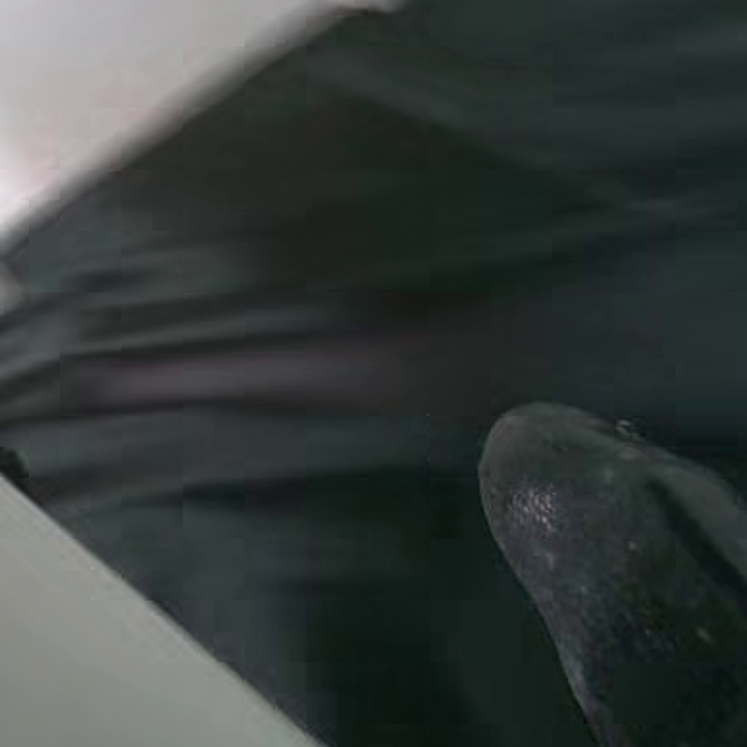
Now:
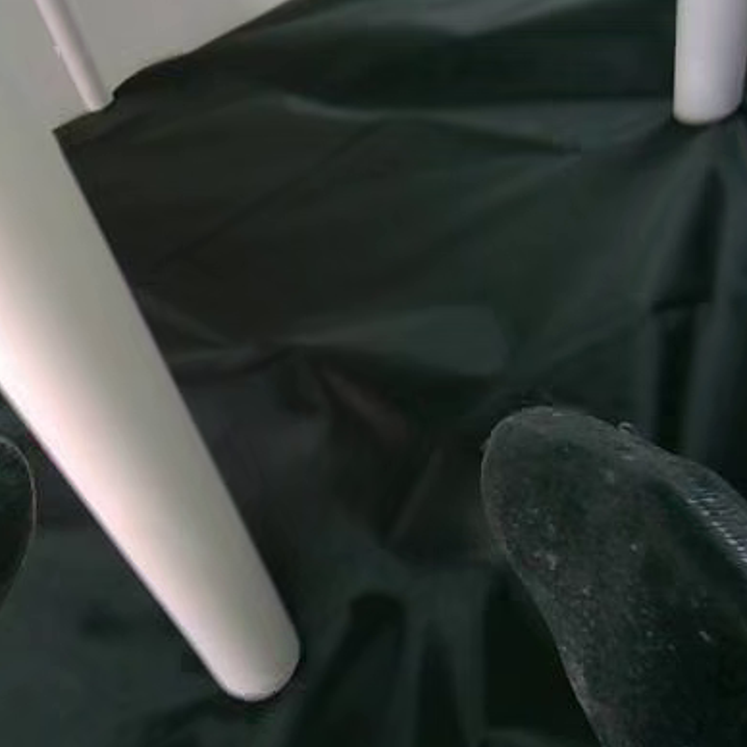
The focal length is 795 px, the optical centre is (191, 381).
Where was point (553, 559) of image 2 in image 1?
on the gripper
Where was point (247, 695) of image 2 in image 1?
hidden
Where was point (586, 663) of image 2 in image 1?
on the gripper
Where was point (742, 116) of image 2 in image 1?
out of view
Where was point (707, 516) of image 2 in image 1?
on the gripper
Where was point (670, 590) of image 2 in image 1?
on the gripper
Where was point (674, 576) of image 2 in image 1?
on the gripper
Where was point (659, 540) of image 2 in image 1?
on the gripper
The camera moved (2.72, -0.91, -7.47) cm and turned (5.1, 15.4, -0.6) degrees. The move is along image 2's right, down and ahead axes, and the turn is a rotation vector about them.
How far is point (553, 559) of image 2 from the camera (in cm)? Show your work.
Match in image 1: it moves with the camera, so can't triangulate
Estimated depth: about 8.8 cm
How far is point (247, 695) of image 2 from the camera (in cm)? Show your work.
Match in image 1: hidden, so can't triangulate
Estimated depth: about 24.0 cm
